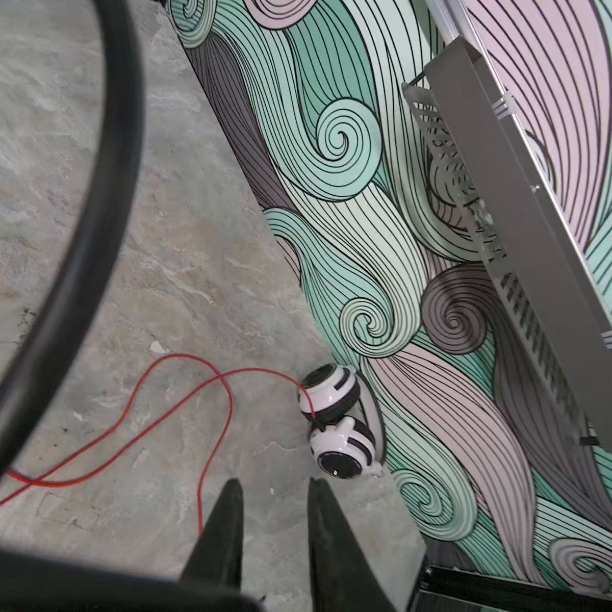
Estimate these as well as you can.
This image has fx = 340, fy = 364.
Q1. The gripper must shift which way to line up with the white-and-black headphones at x=341, y=424, left or right?
A1. Right.

Q2. What's the along-axis gap between the gripper tips and the white-and-black headphones at x=341, y=424?
A2. 306 millimetres.

